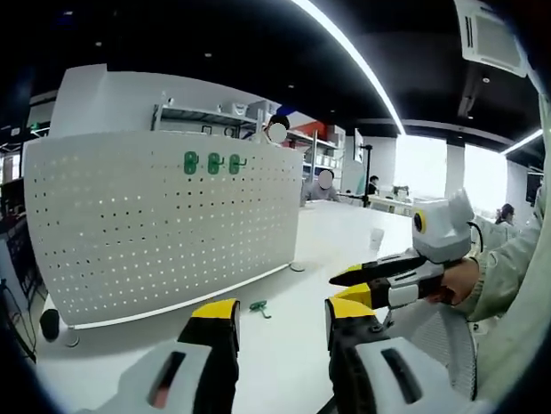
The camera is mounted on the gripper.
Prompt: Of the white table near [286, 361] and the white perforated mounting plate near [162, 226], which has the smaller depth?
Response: white table

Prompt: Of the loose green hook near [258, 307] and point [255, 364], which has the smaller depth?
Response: point [255, 364]

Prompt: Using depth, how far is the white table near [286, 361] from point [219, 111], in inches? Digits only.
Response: 104.7

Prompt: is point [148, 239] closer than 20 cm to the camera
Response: nope

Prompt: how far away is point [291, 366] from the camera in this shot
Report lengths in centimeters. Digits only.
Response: 23.1

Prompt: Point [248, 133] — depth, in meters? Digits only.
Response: 3.298

